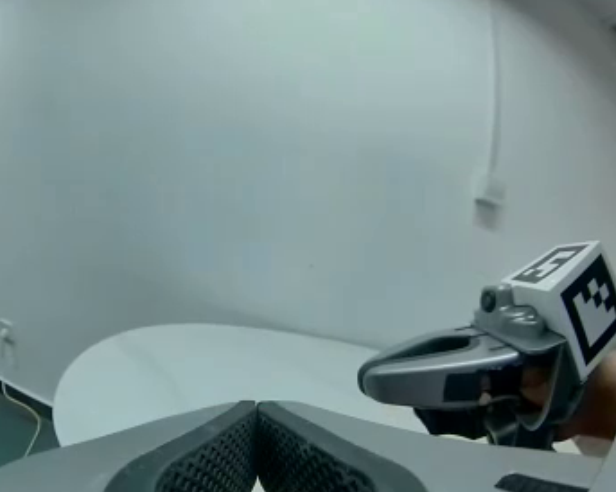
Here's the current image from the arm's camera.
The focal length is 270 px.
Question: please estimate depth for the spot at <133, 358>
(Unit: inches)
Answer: Approximately 17.7 in.

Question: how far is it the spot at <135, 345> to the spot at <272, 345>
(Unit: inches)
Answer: They're about 14.0 in apart.

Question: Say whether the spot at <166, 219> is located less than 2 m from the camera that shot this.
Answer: yes

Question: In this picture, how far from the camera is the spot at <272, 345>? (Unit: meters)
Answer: Looks like 0.703 m.

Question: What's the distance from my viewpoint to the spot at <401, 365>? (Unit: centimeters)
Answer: Maybe 17.4 cm.

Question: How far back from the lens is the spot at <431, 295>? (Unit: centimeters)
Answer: Roughly 88.2 cm.

